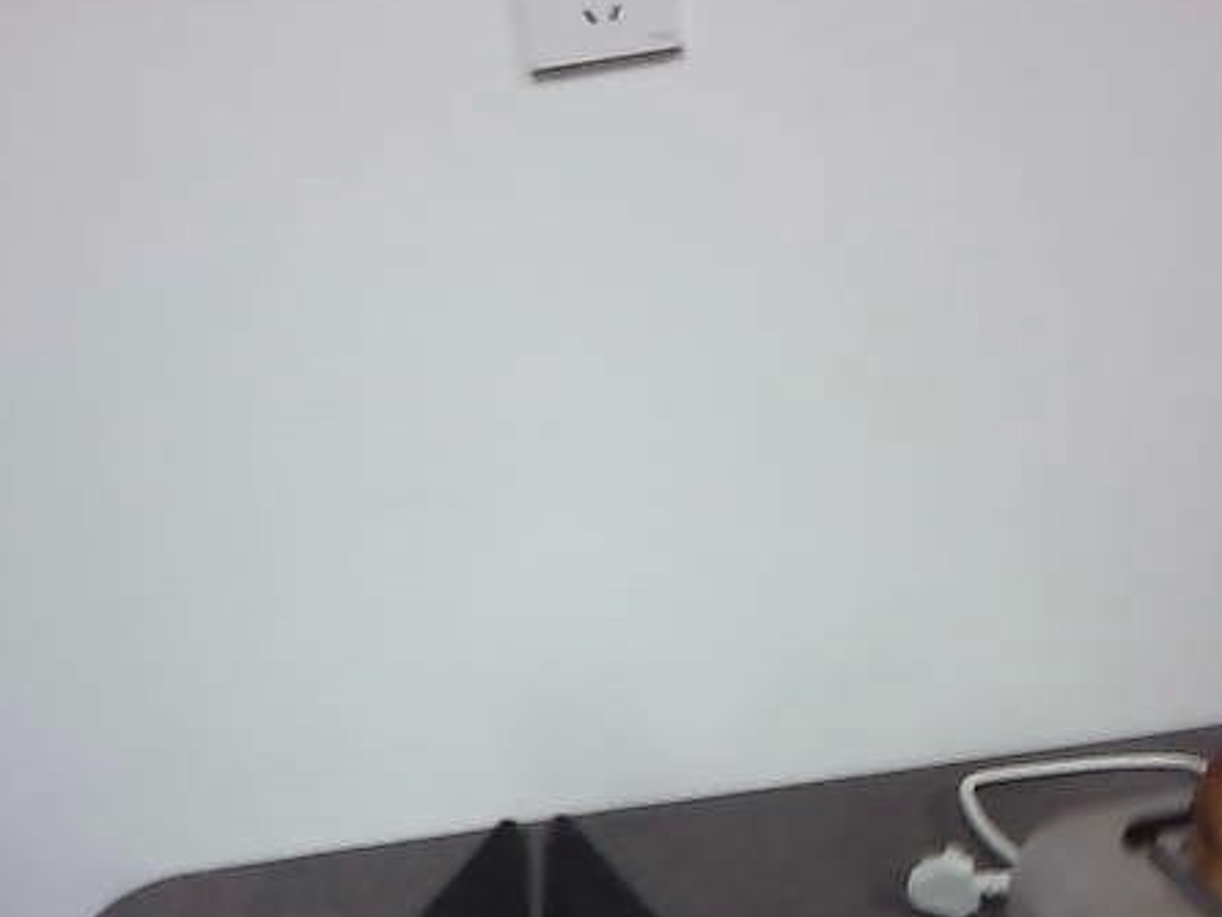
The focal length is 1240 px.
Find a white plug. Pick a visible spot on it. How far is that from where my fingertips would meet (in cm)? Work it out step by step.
Where the fingertips would meet: pixel (546, 852), depth ~ 12.3 cm
White plug: pixel (946, 888), depth ~ 68.4 cm
Ahead = object depth - fingertip depth = 68.4 - 12.3 = 56.1 cm
Right of the fingertips ~ 22.2 cm
Down from the fingertips ~ 15.4 cm
Distance = sqrt(ahead**2 + right**2 + down**2) = sqrt(56.1**2 + 22.2**2 + 15.4**2) = 62.3 cm
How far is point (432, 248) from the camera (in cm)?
72.9
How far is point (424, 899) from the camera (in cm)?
77.0
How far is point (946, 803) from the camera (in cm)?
78.8
